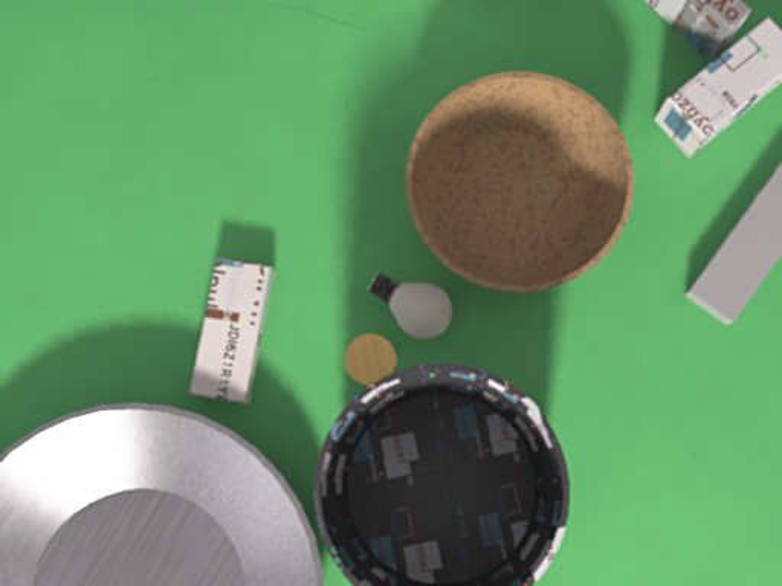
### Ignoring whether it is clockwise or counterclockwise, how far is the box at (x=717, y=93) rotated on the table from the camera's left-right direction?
39°

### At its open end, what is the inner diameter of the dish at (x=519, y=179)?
3.8 inches

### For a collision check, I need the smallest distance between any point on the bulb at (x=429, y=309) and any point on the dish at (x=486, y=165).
0.5 inches

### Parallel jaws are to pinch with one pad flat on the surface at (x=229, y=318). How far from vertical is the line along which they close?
0°

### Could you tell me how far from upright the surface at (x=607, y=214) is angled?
25°

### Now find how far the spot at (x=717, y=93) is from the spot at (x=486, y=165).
4.4 inches

